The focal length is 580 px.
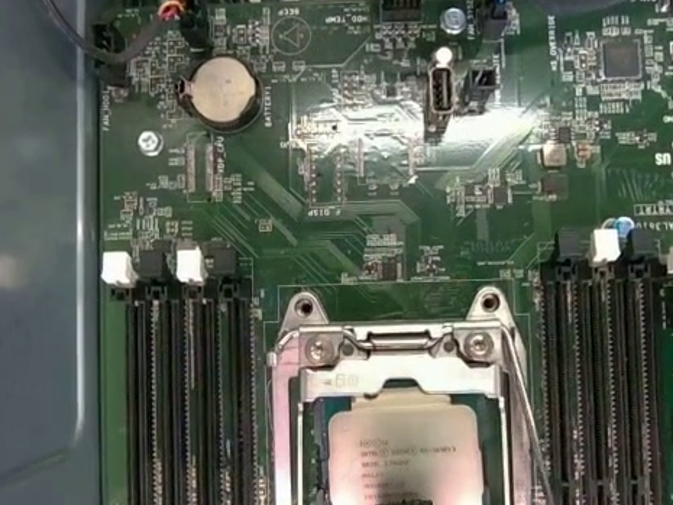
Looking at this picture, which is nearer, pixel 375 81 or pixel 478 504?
pixel 478 504

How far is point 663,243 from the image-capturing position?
0.552ft

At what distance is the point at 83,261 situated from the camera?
17.3 cm

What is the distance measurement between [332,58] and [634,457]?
151 mm

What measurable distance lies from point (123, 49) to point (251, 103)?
4.6cm

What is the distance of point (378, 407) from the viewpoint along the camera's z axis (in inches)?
6.35

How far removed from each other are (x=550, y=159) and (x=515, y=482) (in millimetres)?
97

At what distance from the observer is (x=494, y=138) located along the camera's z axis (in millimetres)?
176

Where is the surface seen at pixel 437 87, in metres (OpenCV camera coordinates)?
(0.030, -0.048, 0.169)

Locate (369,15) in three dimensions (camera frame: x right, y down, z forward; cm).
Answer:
(1.1, -7.4, 18.3)

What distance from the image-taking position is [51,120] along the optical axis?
16.4cm

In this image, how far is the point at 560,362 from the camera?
0.16m

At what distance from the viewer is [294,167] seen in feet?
0.59

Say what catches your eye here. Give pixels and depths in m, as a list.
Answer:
- cpu (405,446): 0.159 m
- round coin battery (220,88): 0.178 m

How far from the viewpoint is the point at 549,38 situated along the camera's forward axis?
17.8 cm
